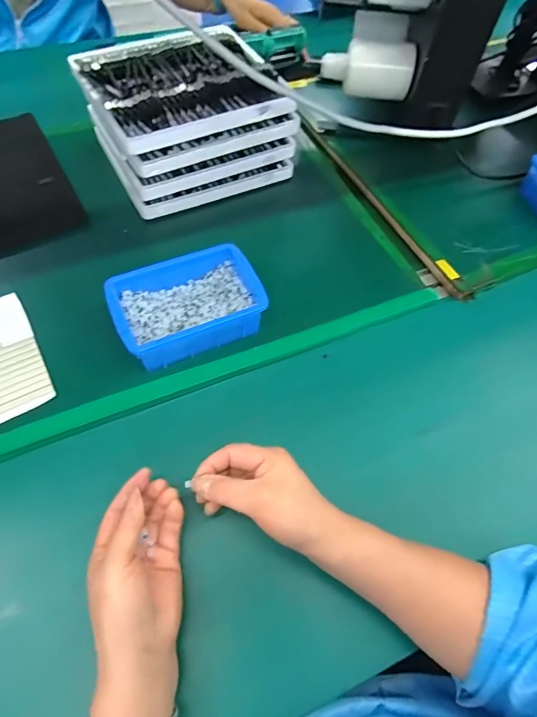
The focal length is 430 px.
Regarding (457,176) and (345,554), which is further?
(457,176)

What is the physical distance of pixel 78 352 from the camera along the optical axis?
45.3cm

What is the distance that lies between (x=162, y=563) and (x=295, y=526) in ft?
0.37

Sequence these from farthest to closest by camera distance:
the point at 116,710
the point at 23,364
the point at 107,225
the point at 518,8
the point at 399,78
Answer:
the point at 518,8 > the point at 399,78 > the point at 107,225 > the point at 23,364 > the point at 116,710

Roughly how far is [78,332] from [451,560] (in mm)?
419

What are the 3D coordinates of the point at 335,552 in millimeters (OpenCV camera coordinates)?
(51, 147, 324)

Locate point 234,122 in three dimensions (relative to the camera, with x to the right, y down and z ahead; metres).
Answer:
(-0.041, -0.286, 0.517)

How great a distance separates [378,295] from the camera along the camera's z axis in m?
0.56

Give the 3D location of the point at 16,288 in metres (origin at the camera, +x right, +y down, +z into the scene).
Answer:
(-0.280, -0.077, 0.473)

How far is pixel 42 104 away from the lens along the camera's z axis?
29.62 inches

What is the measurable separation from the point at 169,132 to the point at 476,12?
1.321 ft

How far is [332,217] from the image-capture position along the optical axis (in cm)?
59.3

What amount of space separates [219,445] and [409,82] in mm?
572

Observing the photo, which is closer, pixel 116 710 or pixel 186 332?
pixel 116 710

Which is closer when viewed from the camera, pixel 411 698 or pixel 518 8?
pixel 411 698

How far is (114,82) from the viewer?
1.648 feet

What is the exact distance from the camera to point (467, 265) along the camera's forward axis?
21.40 inches

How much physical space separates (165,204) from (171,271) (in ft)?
0.43

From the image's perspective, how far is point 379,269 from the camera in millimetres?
557

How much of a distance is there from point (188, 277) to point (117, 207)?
17.1cm

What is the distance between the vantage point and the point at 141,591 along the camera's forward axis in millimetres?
308

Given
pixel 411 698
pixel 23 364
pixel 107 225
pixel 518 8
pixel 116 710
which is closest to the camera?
pixel 116 710

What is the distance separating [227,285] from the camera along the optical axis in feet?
1.54
